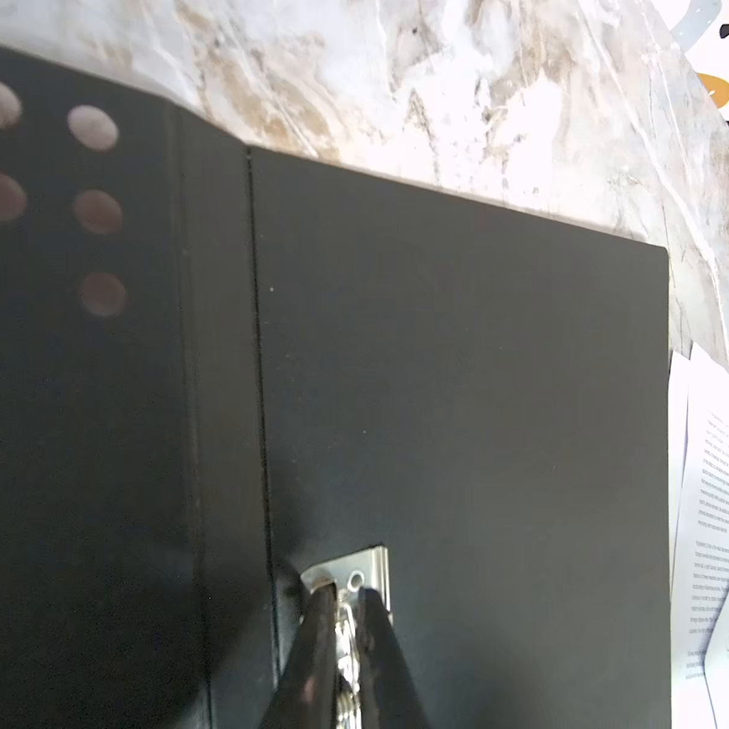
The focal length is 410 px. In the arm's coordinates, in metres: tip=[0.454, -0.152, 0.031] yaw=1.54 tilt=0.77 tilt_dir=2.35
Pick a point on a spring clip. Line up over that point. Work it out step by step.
Spring clip: pixel (370, 565)
Where the gripper would land: (319, 601)
Offset right in the image ≈ 0.015 m
Offset up in the image ≈ 0.005 m
Image right, in the arm's axes = (cos(yaw), sin(yaw)) = (cos(1.54), sin(1.54)) = (0.031, 1.000)
Image up, in the arm's axes = (-sin(yaw), cos(yaw)) = (-1.000, 0.031)
Move = offset right · image right + offset up · image up = 0.015 · (0.031, 1.000) + 0.005 · (-1.000, 0.031) = (-0.005, 0.015) m
Target = tip + move = (0.454, -0.152) + (-0.005, 0.015) = (0.449, -0.137) m
Distance to move = √((-0.005)² + 0.015²) = 0.016 m
Lined up to begin with (within 0.02 m)? 0.016 < 0.02, so yes
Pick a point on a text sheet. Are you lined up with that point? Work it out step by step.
Text sheet: pixel (720, 480)
Where the gripper would land: (319, 601)
Offset right in the image ≈ 0.333 m
Offset up in the image ≈ -0.004 m
Image right, in the arm's axes = (cos(yaw), sin(yaw)) = (cos(1.54), sin(1.54)) = (0.031, 1.000)
Image up, in the arm's axes = (-sin(yaw), cos(yaw)) = (-1.000, 0.031)
Move = offset right · image right + offset up · image up = 0.333 · (0.031, 1.000) + (-0.004) · (-1.000, 0.031) = (0.014, 0.333) m
Target = tip + move = (0.454, -0.152) + (0.014, 0.333) = (0.468, 0.181) m
Distance to move = √(0.014² + 0.333²) = 0.333 m
Lined up (within 0.02 m)? 0.333 ≥ 0.02, so no
